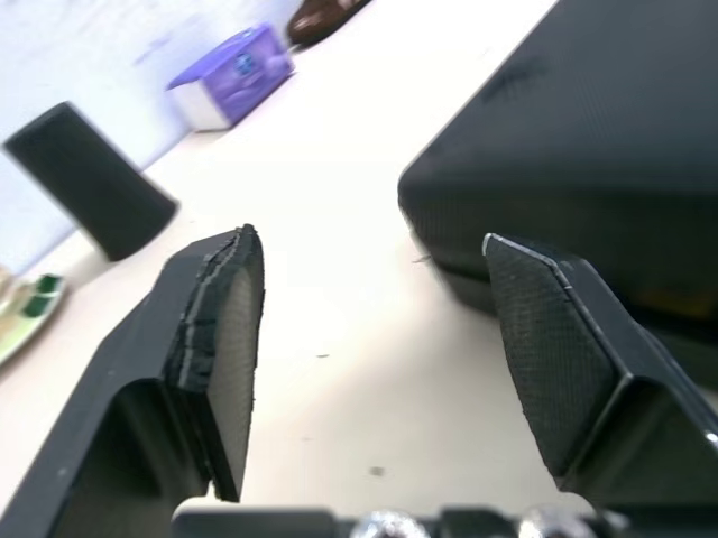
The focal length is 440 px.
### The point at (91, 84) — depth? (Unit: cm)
Approx. 50.2 cm.

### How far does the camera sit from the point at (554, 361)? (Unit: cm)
Approx. 7.1 cm.

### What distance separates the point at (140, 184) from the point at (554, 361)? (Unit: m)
Approx. 0.436 m.

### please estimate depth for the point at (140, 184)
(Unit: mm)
Approx. 421 mm.

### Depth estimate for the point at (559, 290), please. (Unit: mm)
Approx. 69 mm.

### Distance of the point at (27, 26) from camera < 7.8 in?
Nope.

